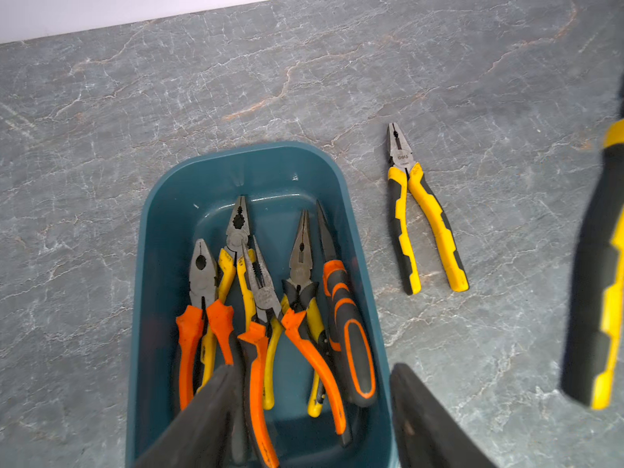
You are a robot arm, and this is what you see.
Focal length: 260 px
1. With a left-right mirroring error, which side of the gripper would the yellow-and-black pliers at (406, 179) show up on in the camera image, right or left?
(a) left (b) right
(a) left
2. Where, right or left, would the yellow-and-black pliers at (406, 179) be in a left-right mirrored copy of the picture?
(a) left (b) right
(a) left
